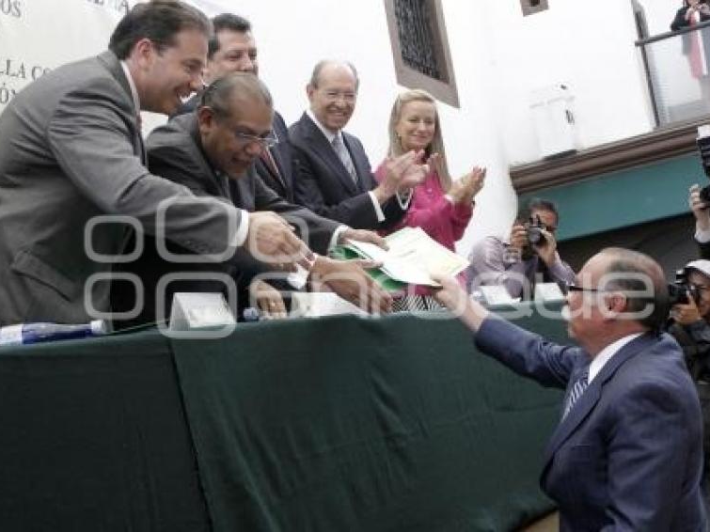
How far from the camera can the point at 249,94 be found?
8.51 ft

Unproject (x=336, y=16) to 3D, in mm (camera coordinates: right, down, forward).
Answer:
(-130, -1729, 7238)

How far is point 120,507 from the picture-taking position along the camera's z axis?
186 centimetres

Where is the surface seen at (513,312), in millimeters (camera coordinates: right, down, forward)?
(601, 176, 3954)

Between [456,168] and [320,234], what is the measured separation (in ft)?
20.8

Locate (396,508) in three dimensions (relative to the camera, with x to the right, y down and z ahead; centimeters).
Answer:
(11, 65, 279)

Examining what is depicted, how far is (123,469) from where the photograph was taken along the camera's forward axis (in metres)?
1.89

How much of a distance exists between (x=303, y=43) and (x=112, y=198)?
15.1 ft

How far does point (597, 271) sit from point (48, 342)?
1.43 m

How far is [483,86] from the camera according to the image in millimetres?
10890

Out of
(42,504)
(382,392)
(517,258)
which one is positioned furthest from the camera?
(517,258)

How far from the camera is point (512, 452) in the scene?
3716mm

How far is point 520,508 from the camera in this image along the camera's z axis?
3.60 m

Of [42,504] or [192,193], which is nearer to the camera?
[42,504]

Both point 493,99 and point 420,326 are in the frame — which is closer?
point 420,326

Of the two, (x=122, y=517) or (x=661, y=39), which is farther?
(x=661, y=39)

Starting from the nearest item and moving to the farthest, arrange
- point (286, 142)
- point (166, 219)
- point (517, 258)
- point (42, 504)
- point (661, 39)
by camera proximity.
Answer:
1. point (42, 504)
2. point (166, 219)
3. point (286, 142)
4. point (517, 258)
5. point (661, 39)

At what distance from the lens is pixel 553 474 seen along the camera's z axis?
2487 mm

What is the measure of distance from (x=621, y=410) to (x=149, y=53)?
4.59ft

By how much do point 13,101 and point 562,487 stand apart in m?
1.56

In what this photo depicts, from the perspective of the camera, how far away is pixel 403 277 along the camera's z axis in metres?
2.74

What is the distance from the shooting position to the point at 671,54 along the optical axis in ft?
35.8

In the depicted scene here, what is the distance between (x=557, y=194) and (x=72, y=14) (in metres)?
7.79
